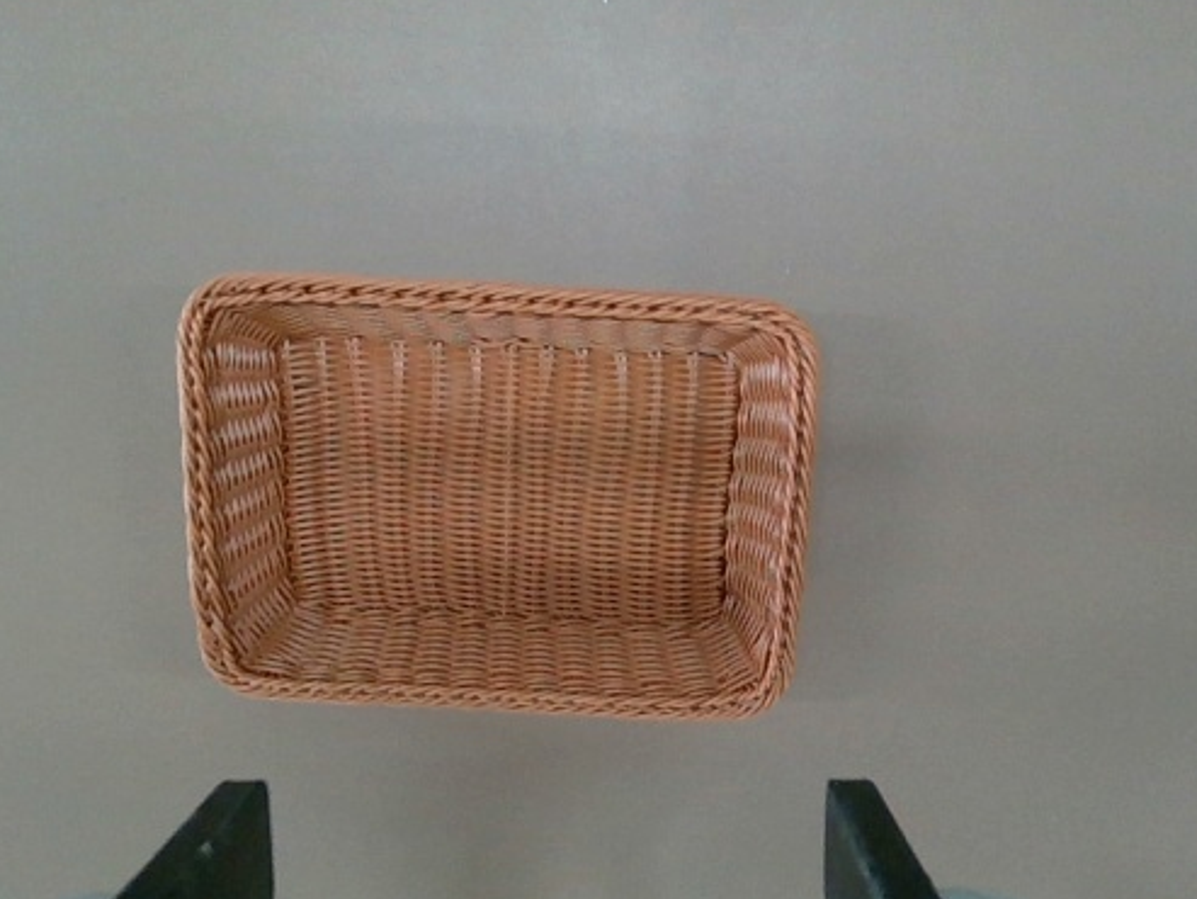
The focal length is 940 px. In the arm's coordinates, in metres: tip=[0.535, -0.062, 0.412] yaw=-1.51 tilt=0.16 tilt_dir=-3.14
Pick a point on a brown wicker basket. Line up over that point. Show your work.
Brown wicker basket: pixel (513, 496)
Spot straight below the gripper: (597, 378)
Gap right in the picture ≈ -0.054 m
Gap up in the picture ≈ -0.073 m
Picture right, in the arm's axes = (cos(yaw), sin(yaw)) = (cos(-1.51), sin(-1.51)) = (0.061, -0.998)
Picture up, in the arm's axes = (-sin(yaw), cos(yaw)) = (0.998, 0.061)
Move = gap right × picture right + gap up × picture up = -0.054 × (0.061, -0.998) + (-0.073) × (0.998, 0.061) = (-0.076, 0.049) m
Target = tip + move = (0.535, -0.062) + (-0.076, 0.049) = (0.459, -0.013) m
Length of the move = √((-0.076)² + 0.049²) = 0.090 m
Lined up before the move (within 0.02 m)? 0.090 ≥ 0.02, so no
